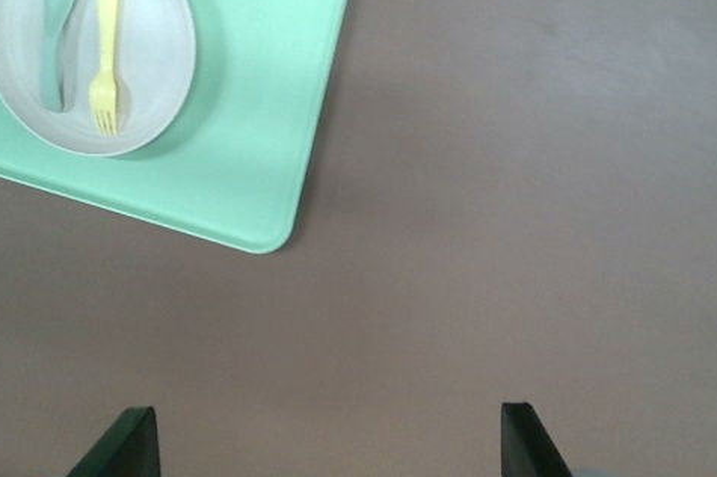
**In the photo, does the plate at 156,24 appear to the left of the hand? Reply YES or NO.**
YES

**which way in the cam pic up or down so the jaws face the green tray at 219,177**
up

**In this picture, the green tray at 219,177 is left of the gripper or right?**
left

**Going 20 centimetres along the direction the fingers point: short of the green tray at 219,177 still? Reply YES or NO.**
YES

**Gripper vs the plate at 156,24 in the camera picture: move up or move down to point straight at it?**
up

